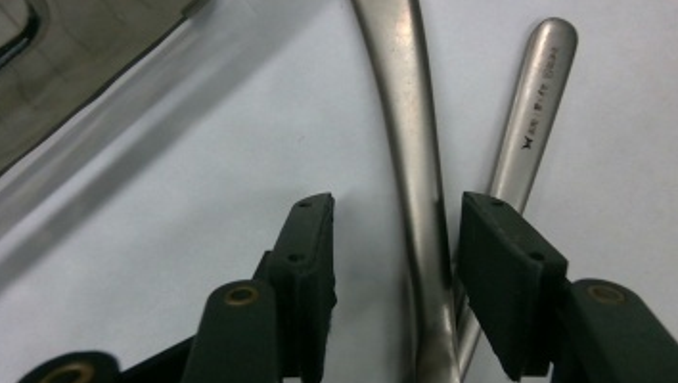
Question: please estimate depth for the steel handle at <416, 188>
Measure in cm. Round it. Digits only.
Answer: 11

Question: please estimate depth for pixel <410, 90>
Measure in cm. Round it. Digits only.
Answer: 11

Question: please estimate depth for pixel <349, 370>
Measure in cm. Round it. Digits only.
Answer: 11

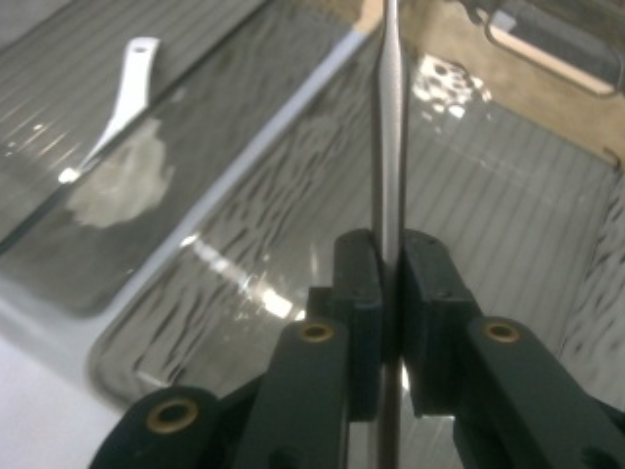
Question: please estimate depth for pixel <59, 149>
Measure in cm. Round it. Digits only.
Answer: 23

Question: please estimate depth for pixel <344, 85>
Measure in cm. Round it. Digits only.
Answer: 18

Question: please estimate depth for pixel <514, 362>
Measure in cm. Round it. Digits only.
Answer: 6

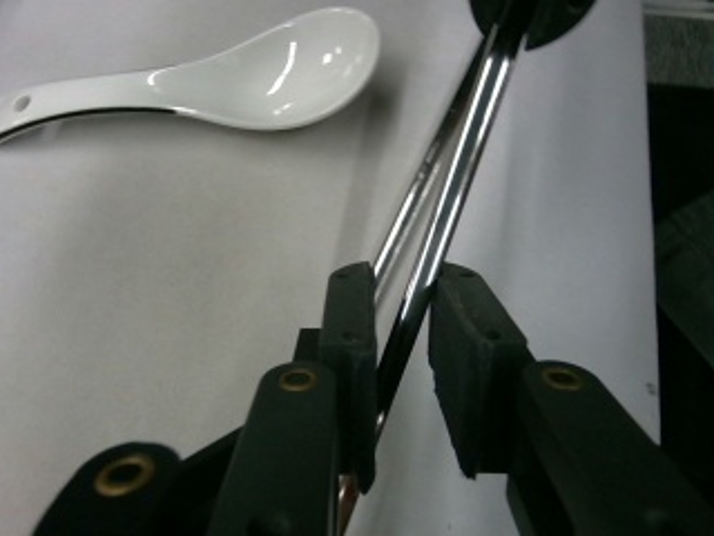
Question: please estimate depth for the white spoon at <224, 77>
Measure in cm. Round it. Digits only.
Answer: 16

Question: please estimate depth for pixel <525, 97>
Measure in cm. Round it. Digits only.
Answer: 16

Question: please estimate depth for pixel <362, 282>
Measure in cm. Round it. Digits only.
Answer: 9

